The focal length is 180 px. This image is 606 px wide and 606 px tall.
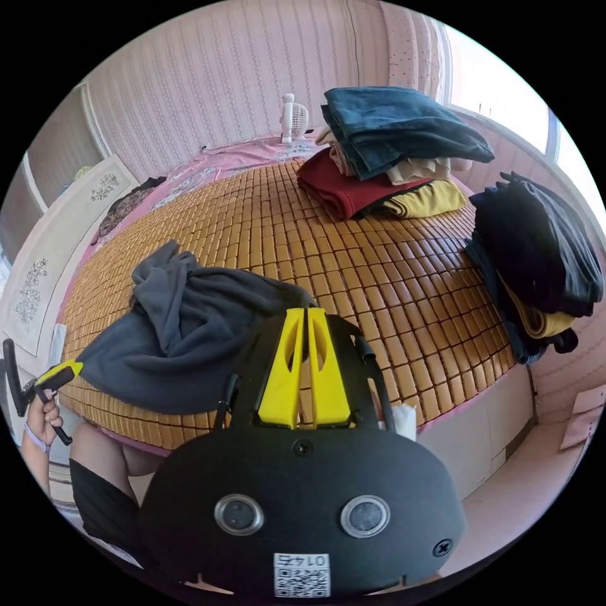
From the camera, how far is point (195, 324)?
10.15 inches

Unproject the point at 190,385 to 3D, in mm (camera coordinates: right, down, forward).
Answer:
(-169, 113, 216)

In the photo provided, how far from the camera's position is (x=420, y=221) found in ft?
1.137

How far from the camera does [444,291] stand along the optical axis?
0.842 ft

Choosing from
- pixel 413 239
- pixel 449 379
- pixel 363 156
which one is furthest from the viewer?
pixel 413 239

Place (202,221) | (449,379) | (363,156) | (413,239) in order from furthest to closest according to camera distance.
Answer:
1. (202,221)
2. (413,239)
3. (363,156)
4. (449,379)

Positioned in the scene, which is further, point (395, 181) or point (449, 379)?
point (395, 181)

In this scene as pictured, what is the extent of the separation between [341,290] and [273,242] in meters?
0.179

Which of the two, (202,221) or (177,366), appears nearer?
(177,366)

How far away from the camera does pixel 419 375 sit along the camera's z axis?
0.205 metres

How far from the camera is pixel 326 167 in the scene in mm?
363

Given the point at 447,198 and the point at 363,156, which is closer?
the point at 363,156

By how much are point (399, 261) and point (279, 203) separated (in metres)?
0.346

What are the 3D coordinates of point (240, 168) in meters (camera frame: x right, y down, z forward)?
(-0.302, -0.665, 0.652)

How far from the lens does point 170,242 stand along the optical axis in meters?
0.376

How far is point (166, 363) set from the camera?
22.1 centimetres

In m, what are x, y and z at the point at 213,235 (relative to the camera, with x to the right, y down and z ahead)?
(-0.237, -0.189, 0.401)

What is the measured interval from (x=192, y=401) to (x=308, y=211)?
0.452 metres

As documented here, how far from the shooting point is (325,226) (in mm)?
354

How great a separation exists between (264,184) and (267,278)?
17.74 inches

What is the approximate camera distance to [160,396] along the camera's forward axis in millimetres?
210

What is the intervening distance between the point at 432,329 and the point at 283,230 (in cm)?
34.7

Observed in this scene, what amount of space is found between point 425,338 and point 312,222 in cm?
32.2
